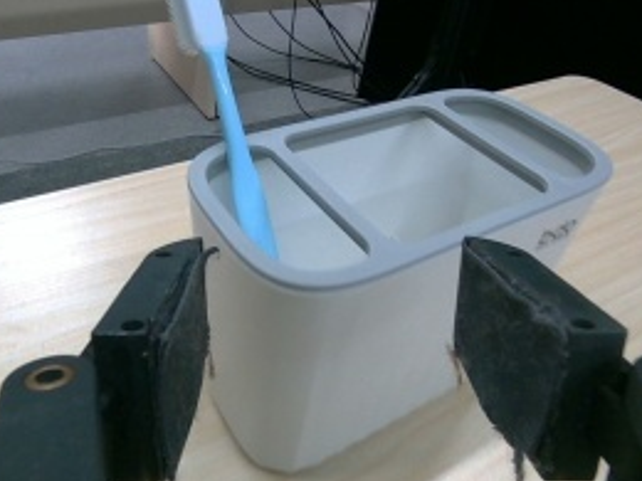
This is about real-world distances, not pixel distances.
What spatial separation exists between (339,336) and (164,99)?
1.81m

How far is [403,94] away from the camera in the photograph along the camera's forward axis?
4.700 ft

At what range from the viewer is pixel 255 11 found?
156.6 cm

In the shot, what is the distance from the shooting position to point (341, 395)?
0.18 m

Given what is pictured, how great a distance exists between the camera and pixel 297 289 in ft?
0.45

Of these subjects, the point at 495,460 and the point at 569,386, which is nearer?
the point at 569,386

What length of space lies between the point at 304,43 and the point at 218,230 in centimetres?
188.8

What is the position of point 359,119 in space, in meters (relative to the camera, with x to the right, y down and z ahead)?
(0.015, -0.047, 0.211)

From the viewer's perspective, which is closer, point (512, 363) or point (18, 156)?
point (512, 363)

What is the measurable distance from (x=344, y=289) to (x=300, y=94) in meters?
1.80

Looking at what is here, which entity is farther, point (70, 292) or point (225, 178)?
point (70, 292)

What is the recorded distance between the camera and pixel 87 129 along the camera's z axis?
1613mm

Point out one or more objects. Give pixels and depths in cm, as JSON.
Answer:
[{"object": "holder", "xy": [349, 324], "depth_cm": 15.0}]

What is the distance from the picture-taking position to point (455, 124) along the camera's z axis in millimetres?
216

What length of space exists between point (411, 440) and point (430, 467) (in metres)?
0.01

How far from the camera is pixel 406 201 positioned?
25.9 cm

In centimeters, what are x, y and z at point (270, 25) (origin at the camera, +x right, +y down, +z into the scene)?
(-19.2, -80.7, 200.2)

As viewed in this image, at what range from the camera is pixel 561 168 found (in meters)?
0.22
